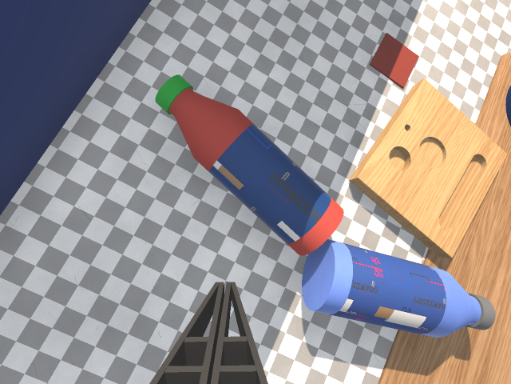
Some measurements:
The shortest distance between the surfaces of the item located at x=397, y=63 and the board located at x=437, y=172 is 7 mm.
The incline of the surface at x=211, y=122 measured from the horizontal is 24°.
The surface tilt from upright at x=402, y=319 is 51°.
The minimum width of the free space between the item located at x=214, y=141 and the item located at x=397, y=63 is 159 mm.
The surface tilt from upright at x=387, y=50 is 90°.
